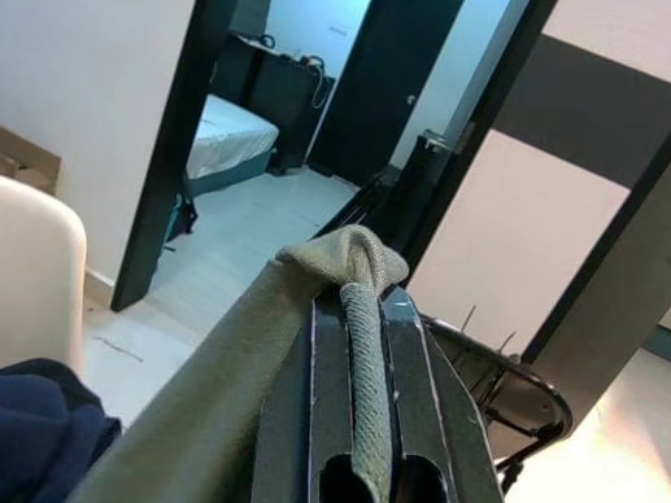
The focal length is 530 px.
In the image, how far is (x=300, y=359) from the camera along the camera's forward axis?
0.268 feet

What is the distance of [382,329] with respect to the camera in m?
0.09

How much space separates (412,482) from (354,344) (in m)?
0.02

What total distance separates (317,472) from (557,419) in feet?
3.42

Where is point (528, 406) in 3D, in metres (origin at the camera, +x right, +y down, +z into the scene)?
(0.354, 0.283, 0.987)

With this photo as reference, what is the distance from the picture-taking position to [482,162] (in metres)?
1.24

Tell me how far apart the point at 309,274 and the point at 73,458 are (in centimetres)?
34.9

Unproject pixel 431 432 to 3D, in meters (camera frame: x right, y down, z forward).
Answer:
(0.012, 0.023, 0.069)

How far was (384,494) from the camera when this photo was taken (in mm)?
64

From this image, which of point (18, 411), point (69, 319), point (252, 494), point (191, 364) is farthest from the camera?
point (69, 319)

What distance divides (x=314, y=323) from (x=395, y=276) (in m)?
0.03

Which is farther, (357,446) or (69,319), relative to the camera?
(69,319)

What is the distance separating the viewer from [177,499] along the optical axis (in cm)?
7.9

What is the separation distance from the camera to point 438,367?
0.08m

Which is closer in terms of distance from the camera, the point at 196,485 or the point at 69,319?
the point at 196,485

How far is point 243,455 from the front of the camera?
8.5cm

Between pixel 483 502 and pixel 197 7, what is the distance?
139.3 cm

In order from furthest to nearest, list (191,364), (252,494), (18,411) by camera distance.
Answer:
(18,411)
(191,364)
(252,494)

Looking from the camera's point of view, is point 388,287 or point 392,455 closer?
point 392,455

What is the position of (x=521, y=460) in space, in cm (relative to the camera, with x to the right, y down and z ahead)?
(36.7, 41.5, 107.2)

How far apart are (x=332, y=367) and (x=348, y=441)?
13mm

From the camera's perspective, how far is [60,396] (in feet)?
1.25

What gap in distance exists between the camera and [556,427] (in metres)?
0.99
